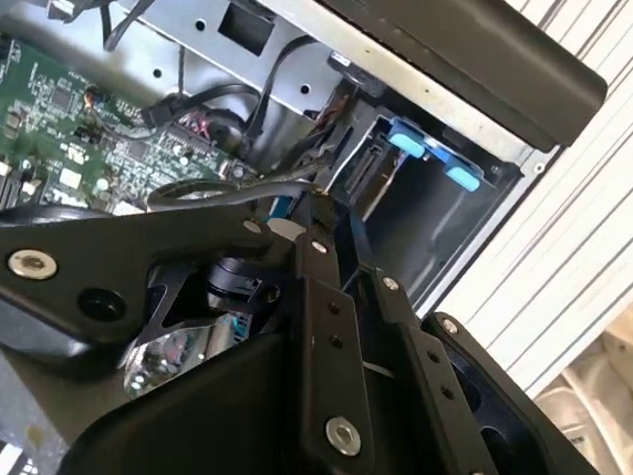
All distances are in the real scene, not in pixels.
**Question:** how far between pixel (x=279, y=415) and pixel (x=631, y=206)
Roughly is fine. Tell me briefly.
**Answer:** Roughly 428 millimeters in a straight line.

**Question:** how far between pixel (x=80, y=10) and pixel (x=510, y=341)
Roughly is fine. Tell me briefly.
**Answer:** Around 444 millimeters, point to point.

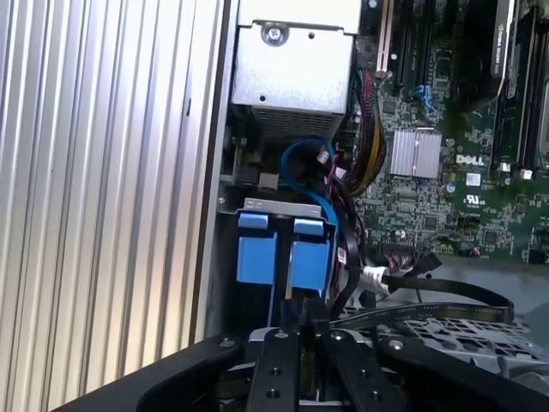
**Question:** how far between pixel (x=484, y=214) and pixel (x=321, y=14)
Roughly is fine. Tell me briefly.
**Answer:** Roughly 248 millimeters in a straight line.

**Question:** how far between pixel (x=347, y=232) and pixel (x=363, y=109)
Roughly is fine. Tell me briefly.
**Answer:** Around 92 millimeters, point to point.

